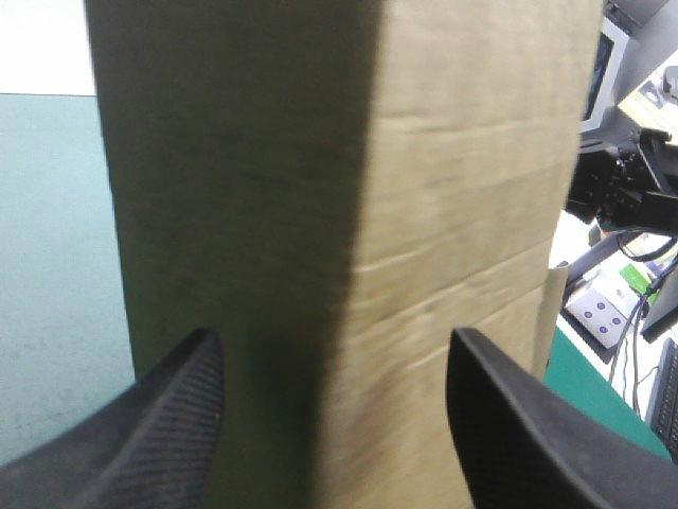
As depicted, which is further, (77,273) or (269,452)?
(77,273)

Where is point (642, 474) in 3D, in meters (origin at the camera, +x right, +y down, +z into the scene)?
(0.038, 0.030, 0.065)

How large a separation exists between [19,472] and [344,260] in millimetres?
64

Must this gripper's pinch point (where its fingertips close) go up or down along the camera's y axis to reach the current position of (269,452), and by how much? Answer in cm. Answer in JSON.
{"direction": "down", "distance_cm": 2.8}

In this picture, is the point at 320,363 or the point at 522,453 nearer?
the point at 522,453

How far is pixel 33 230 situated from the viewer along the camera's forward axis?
441mm

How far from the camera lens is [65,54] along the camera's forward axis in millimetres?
628

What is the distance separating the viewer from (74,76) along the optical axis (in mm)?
612

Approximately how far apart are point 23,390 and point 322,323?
32.8 cm

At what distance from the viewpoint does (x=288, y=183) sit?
0.369ft

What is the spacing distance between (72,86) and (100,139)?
0.304 feet

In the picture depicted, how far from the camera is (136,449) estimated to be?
72mm

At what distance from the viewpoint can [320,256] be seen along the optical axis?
4.41 inches

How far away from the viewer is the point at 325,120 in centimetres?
10.3

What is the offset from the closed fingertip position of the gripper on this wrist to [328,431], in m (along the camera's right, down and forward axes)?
(-0.003, 0.017, 0.005)

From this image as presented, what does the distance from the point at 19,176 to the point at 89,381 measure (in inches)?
8.20

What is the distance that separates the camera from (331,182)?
4.16 inches

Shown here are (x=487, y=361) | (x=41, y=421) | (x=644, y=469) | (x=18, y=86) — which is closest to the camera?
(x=644, y=469)

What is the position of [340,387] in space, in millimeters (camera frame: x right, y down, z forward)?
(1, 37, 121)

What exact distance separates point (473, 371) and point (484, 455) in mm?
15

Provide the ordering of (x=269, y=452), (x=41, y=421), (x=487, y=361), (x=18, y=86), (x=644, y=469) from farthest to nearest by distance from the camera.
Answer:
(x=18, y=86) > (x=41, y=421) > (x=269, y=452) > (x=487, y=361) > (x=644, y=469)

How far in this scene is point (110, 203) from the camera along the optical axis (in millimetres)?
504

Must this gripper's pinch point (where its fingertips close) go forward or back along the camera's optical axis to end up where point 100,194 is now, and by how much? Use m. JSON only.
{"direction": "forward", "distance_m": 0.385}

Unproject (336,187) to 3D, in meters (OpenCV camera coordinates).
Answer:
(0.000, -0.008, 0.105)

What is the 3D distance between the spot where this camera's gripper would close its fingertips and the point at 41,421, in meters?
0.315

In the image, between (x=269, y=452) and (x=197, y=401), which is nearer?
(x=197, y=401)

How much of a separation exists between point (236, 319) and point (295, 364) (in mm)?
21
